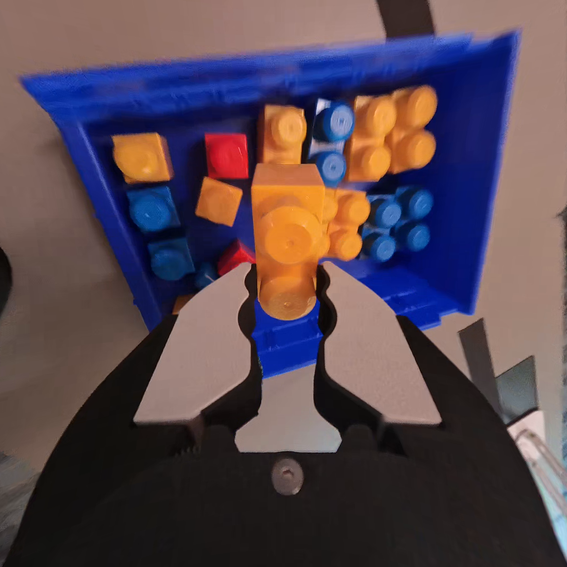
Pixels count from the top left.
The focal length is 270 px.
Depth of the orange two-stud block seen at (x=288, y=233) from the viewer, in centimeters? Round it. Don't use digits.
Eleven centimetres.

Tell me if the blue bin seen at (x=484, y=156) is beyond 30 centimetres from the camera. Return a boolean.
False

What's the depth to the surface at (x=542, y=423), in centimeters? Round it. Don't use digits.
Sixty-two centimetres.

